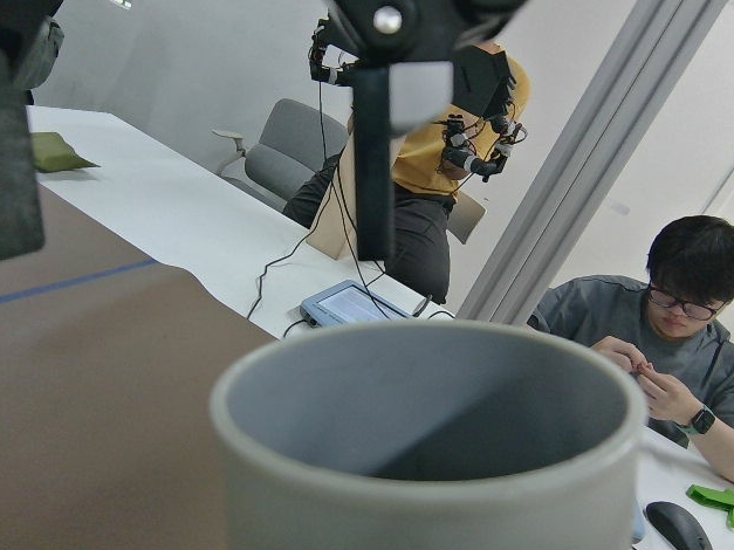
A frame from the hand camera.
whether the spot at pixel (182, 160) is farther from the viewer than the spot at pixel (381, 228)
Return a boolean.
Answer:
true
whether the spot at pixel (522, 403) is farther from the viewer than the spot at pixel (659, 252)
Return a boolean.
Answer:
false
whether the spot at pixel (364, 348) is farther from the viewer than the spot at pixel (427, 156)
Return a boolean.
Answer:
false
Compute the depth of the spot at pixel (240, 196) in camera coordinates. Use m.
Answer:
1.39 metres or so.
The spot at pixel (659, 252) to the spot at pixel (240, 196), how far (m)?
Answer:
I get 1.02 metres.
